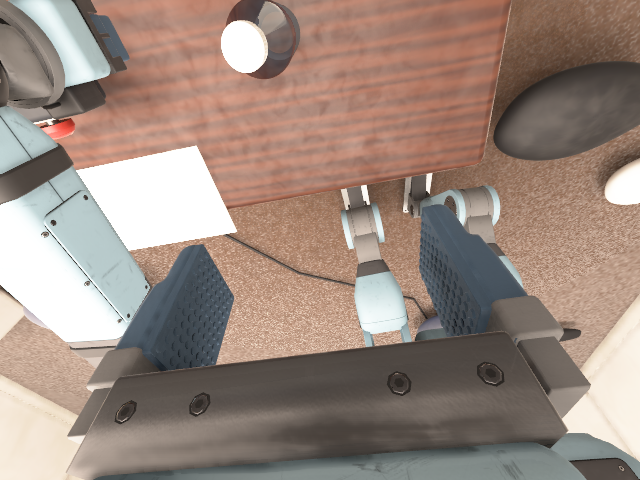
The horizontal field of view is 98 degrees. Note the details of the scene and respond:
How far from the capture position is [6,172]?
0.17m

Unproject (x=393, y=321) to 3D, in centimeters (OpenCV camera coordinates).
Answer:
(20.2, 22.4, 76.8)

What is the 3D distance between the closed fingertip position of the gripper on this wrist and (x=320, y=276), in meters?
1.64

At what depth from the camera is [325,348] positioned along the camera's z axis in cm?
227.5

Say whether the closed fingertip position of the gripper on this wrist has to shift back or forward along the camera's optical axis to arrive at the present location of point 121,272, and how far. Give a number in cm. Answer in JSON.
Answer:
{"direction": "forward", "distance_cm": 12.3}

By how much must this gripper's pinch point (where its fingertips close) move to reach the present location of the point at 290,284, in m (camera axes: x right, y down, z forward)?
(-0.188, 0.277, 1.663)

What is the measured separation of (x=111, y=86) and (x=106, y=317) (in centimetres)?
40.4

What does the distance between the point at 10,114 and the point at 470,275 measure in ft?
0.88

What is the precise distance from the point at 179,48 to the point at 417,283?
1.72m

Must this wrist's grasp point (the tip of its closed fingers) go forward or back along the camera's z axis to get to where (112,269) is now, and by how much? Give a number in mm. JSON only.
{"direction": "forward", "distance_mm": 113}

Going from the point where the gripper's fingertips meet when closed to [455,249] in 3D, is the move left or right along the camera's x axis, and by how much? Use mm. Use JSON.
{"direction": "right", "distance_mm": 46}

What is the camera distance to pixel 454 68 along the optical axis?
0.44 m

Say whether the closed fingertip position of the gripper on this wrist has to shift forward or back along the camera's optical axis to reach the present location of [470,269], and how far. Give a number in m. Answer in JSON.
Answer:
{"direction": "back", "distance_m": 0.046}

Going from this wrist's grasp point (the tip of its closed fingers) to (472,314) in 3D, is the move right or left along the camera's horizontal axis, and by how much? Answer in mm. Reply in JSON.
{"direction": "right", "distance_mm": 45}

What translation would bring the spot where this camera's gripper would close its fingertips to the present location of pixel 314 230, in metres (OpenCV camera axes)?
(-0.029, -0.060, 1.398)

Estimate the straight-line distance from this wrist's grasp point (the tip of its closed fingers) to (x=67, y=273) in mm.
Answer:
202

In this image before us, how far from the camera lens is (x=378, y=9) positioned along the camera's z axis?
39.5cm

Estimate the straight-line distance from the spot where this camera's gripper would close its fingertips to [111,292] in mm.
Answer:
213

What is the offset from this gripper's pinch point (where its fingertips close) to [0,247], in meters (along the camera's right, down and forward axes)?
(-0.213, -0.003, 0.057)

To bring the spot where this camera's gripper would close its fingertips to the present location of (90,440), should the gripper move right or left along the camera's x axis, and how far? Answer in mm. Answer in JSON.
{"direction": "left", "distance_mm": 47}
